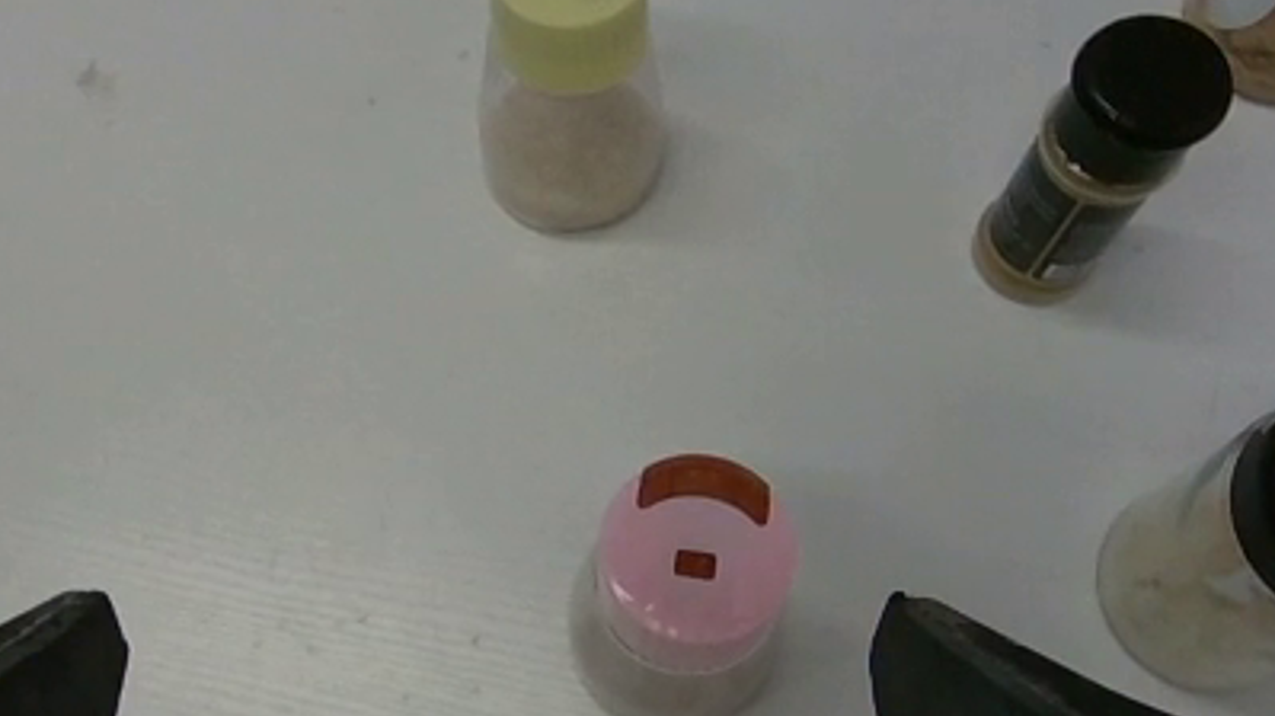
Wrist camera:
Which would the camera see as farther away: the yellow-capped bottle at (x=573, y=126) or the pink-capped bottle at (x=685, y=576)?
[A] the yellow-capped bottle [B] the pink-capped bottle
A
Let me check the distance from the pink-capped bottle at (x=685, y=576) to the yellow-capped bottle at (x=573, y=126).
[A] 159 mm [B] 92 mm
A
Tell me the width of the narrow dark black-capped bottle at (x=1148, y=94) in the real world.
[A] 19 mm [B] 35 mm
B
